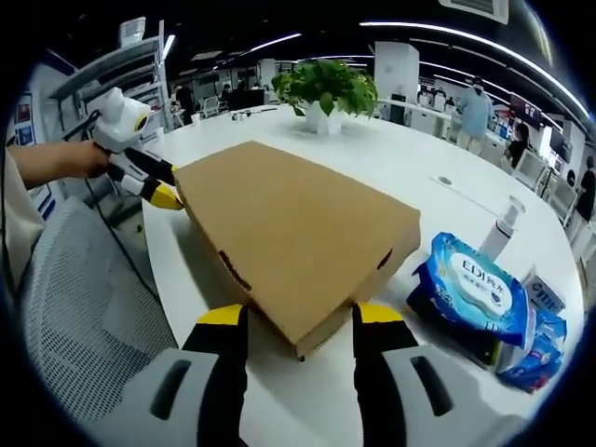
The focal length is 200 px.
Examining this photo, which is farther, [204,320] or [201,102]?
[201,102]

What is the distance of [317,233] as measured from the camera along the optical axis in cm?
13.4

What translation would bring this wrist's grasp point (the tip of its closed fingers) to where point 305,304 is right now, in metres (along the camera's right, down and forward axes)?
(-0.008, -0.011, -0.032)

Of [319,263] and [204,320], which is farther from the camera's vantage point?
[319,263]

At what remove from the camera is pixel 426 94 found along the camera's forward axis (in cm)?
362.9

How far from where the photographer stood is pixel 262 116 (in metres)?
1.048

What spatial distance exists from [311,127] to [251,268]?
687mm

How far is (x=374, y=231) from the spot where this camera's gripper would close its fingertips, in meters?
0.064

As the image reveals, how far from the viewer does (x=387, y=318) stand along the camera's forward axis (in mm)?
86

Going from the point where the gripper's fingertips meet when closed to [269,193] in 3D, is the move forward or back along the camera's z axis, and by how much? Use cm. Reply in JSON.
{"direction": "forward", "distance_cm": 4.7}

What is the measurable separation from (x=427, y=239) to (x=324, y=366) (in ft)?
0.744

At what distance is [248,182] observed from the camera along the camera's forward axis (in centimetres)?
19.2

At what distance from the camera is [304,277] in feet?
0.354

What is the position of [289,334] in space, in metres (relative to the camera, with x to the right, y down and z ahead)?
(-0.005, 0.055, 0.082)

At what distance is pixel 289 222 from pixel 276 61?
687.9 cm

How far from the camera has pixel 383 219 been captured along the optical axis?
0.142 m

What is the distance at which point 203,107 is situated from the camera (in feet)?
14.282

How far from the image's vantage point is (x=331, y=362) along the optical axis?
0.140 metres

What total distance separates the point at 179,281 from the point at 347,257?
0.696ft

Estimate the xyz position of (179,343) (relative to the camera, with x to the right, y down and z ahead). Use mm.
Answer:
(-126, 129, 147)

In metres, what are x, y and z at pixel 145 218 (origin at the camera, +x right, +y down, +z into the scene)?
(-0.318, -0.003, 0.317)

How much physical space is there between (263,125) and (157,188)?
29.66 inches

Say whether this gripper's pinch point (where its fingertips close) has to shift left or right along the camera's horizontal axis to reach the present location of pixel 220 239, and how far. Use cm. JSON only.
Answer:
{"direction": "left", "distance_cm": 6.7}

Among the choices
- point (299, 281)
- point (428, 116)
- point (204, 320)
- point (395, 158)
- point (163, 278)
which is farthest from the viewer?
point (428, 116)

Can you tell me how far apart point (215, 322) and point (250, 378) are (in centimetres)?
9.9

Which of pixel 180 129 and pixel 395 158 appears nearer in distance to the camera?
pixel 395 158

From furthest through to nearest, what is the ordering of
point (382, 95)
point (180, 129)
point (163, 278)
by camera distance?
point (382, 95) > point (180, 129) > point (163, 278)
